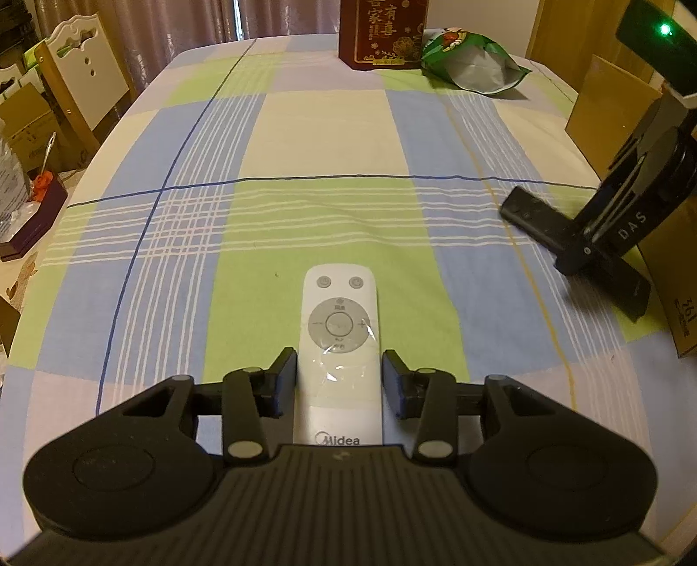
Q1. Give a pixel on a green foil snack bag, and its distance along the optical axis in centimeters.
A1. (471,65), 32.3 cm

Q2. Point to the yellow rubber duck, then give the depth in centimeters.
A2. Yellow rubber duck not found

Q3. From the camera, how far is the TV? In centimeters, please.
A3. No TV in this image

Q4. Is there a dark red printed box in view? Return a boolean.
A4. True

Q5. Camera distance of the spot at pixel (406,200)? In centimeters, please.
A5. 23.1

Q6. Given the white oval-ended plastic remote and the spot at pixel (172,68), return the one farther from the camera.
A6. spot at pixel (172,68)

